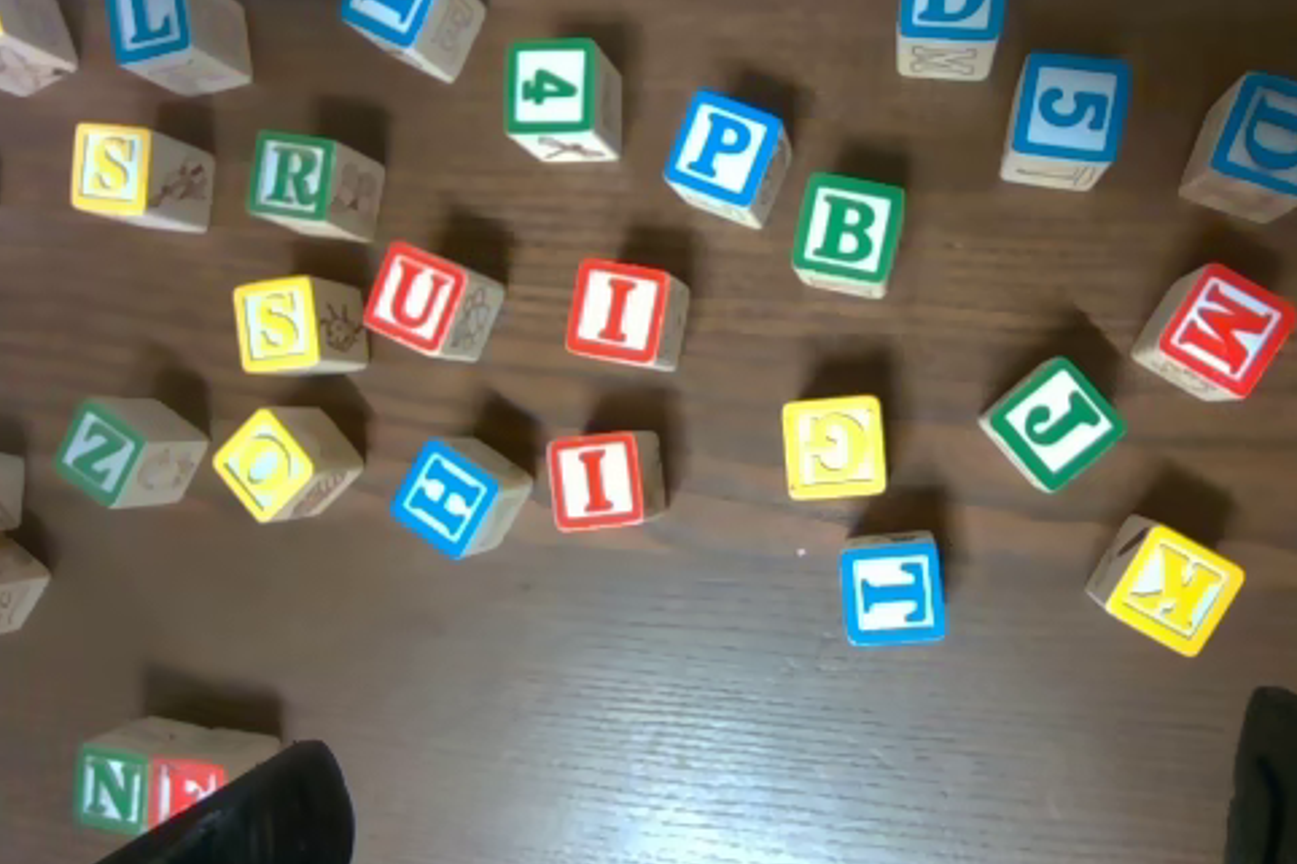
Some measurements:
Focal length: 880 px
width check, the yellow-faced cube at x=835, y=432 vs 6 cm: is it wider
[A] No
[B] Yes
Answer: A
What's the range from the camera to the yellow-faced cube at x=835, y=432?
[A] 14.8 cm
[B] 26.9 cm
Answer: B
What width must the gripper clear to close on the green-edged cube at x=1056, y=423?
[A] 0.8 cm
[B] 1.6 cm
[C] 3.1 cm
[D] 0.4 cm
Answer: C
